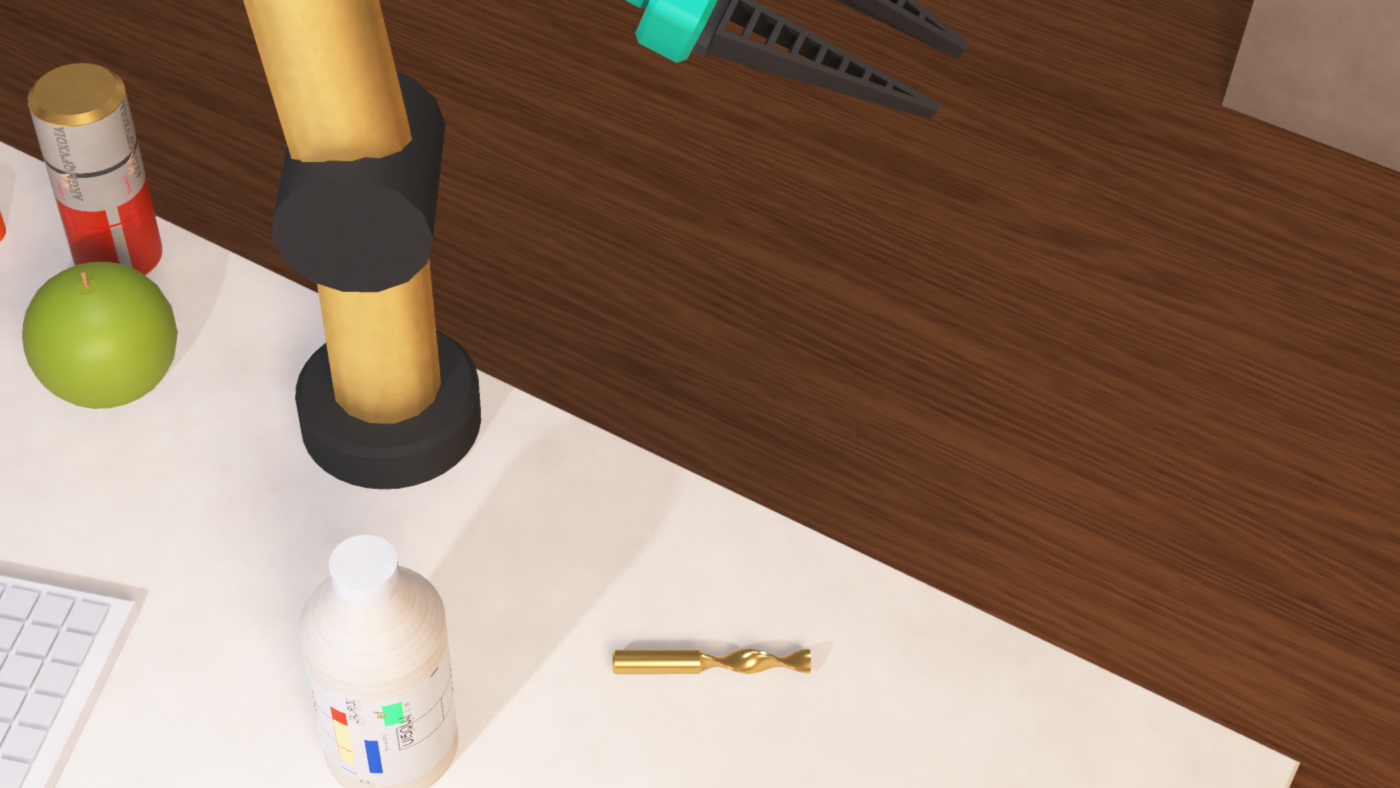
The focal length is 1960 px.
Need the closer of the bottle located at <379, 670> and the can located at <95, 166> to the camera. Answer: bottle
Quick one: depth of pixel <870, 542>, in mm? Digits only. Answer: 2110
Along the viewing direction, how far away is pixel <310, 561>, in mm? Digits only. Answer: 1052
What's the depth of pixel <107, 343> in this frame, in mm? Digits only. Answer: 1065
